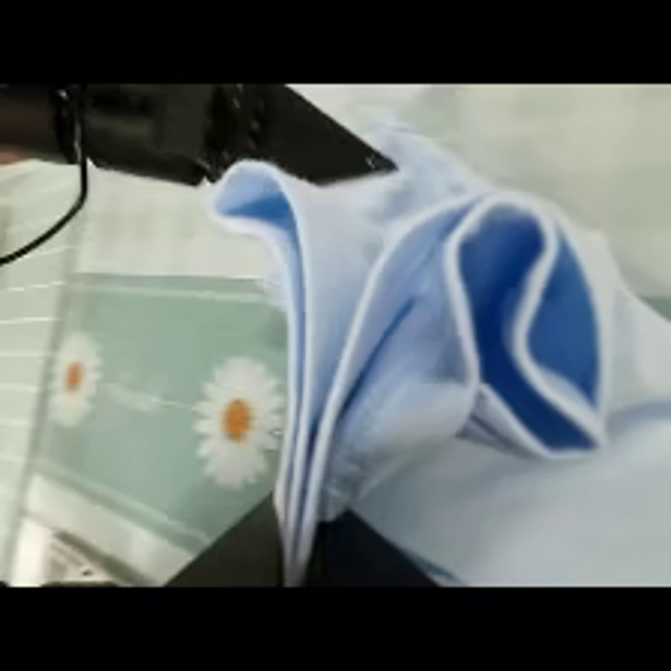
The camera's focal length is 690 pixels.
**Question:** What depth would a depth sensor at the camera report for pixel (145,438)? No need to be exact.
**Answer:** 0.74 m

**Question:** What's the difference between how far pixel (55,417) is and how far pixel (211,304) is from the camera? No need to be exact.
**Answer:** 0.19 m

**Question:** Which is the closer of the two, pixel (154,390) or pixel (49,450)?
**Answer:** pixel (154,390)

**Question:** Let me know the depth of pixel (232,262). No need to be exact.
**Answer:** 0.68 m

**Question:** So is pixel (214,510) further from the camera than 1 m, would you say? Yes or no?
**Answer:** no

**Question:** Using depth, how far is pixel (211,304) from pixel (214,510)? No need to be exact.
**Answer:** 0.20 m

